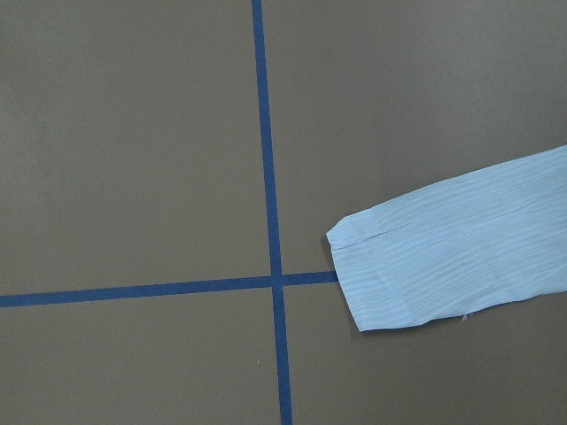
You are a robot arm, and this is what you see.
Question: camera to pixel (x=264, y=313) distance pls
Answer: Approximately 14.3 inches.

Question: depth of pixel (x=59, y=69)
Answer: I'd estimate 15.9 inches.

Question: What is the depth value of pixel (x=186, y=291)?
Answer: 14.4 inches or so.

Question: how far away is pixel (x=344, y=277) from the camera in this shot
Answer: Around 14.6 inches.

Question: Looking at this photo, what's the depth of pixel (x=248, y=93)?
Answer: About 16.0 inches.

